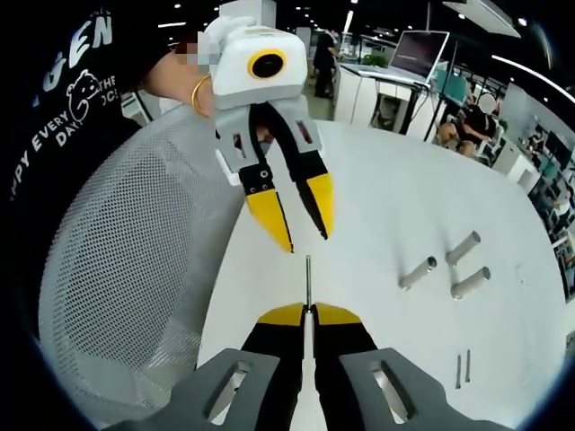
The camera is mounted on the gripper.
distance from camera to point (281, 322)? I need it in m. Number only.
0.082
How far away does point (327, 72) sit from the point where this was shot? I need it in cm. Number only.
276.2
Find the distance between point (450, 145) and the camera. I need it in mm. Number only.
1513
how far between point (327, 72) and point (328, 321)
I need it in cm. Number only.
390.7
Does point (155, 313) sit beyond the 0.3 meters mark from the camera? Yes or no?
No
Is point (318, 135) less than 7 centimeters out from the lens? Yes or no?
No
